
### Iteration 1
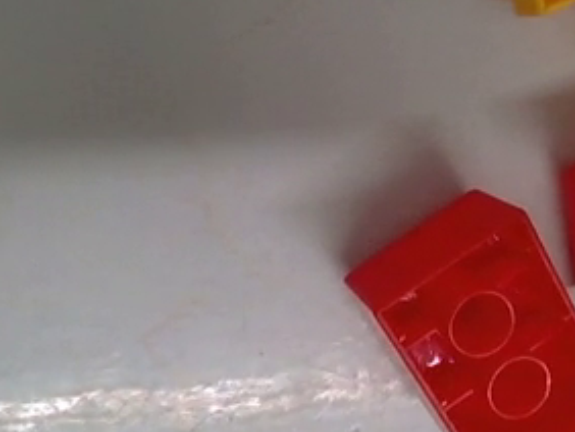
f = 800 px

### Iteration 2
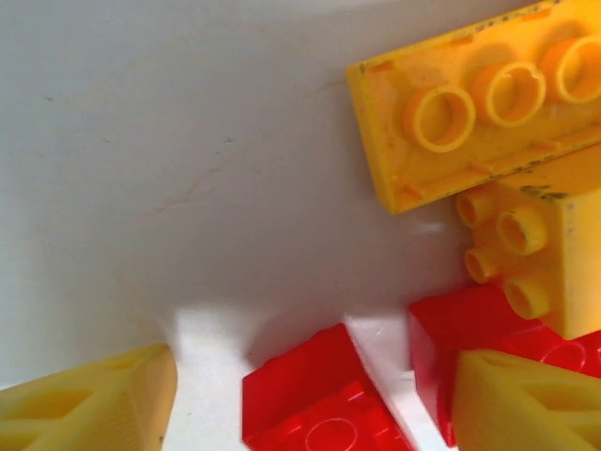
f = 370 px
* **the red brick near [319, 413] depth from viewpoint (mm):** 82
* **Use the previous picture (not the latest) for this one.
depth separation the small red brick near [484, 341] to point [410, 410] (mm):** 27
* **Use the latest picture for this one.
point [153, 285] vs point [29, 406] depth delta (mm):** 25
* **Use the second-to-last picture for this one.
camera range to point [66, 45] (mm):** 138
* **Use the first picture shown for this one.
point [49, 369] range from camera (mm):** 150
